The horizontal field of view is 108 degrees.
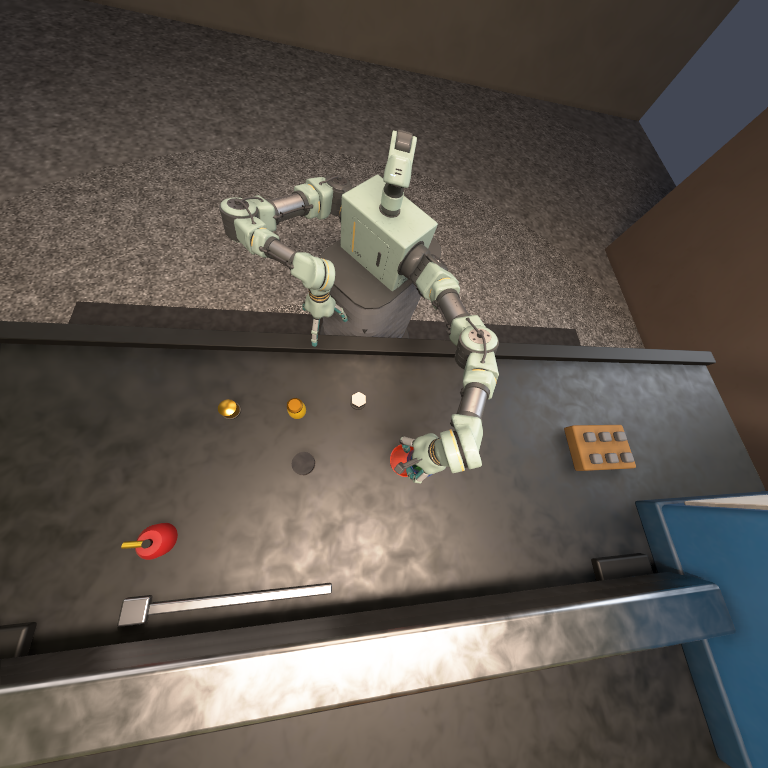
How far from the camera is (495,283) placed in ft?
7.678

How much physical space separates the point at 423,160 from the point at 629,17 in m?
2.841

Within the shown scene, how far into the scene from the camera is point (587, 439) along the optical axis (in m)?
0.976

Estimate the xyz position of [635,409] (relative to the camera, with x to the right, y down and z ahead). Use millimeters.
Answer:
(1043, 106, 1141)

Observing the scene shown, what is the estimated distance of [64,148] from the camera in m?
2.068

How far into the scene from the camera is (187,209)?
2068 millimetres

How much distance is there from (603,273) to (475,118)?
2.319 metres

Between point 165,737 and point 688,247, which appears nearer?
point 165,737

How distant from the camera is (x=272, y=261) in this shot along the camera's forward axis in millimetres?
2038

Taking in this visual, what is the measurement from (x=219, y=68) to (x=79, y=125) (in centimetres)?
141.8

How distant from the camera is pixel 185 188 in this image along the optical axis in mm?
2131

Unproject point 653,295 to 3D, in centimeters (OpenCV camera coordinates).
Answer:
(227.0, -74.5, 231.7)

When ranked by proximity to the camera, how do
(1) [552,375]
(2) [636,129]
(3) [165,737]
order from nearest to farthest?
(3) [165,737], (1) [552,375], (2) [636,129]

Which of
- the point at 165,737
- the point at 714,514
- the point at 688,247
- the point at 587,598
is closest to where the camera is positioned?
the point at 165,737

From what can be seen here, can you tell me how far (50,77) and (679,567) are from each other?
5.044m

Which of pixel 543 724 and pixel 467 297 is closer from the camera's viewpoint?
pixel 543 724

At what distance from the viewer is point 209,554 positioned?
73.8cm

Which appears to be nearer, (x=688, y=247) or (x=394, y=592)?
(x=394, y=592)

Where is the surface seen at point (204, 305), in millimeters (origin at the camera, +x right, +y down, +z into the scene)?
(-1194, -522, 1830)

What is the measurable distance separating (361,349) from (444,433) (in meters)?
0.542

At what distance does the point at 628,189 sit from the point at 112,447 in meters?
4.987

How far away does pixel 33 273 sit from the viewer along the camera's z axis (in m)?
1.712

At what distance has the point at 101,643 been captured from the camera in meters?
0.647
